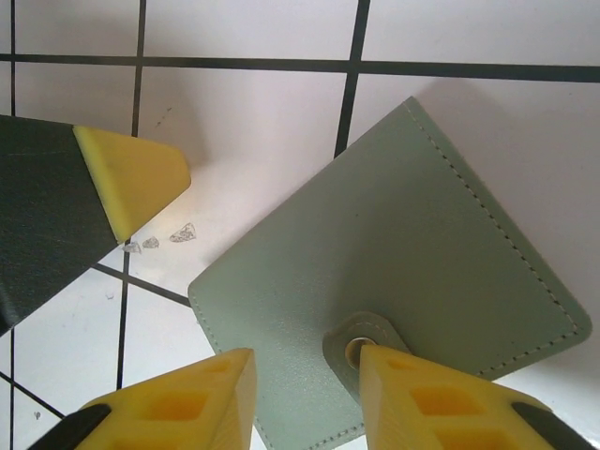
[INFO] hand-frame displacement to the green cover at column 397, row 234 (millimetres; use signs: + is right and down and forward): +25, -25, +23
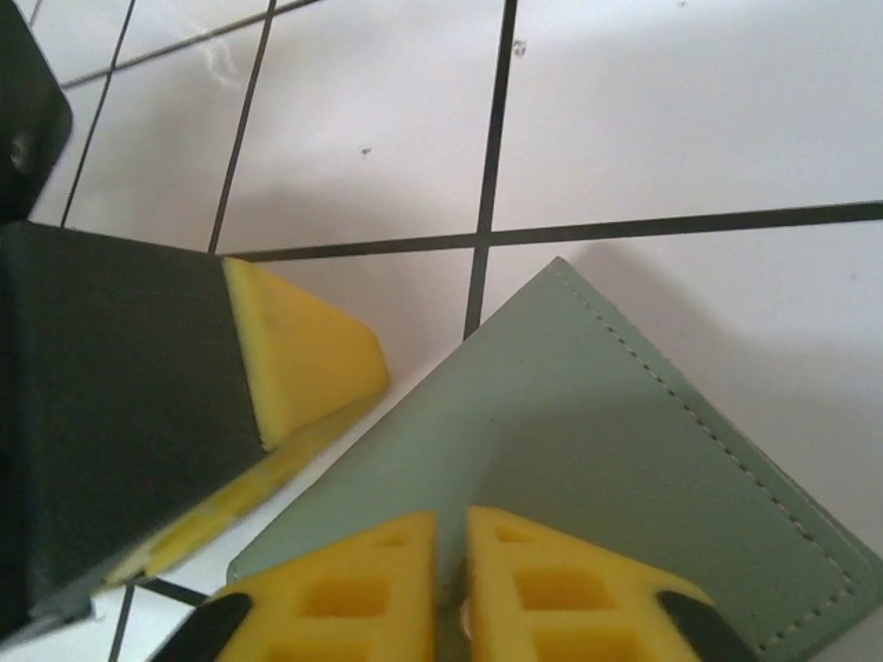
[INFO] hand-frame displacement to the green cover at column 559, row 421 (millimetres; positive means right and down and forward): +18, -17, +10
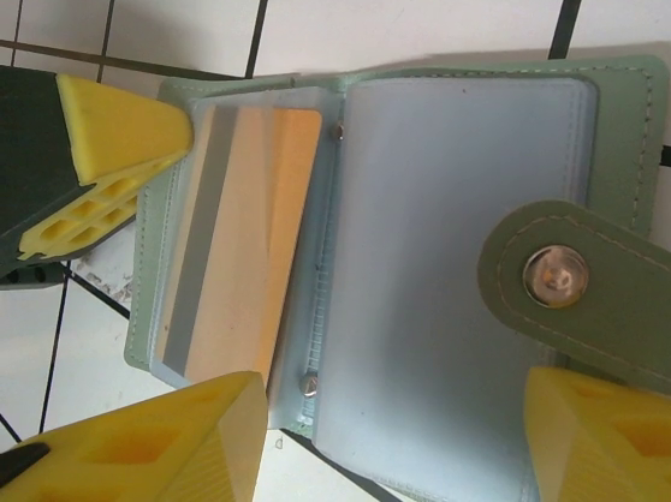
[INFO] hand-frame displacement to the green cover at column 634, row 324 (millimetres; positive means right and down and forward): +42, -19, -2
